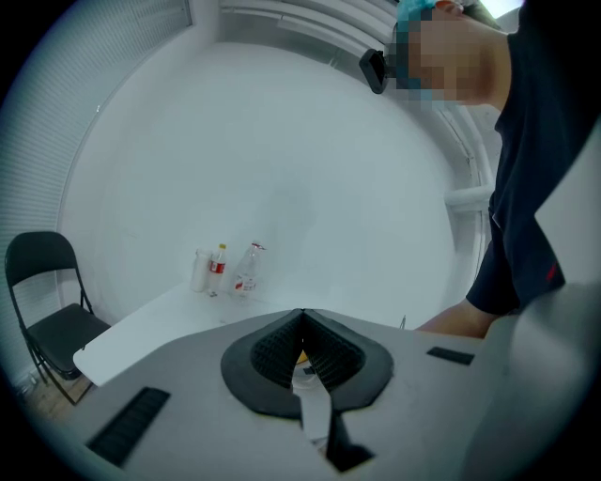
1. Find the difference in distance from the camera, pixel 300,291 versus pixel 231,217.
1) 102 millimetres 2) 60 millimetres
1)
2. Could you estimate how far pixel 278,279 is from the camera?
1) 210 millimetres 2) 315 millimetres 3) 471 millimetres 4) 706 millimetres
4)
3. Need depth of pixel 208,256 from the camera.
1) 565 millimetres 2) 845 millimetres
1)
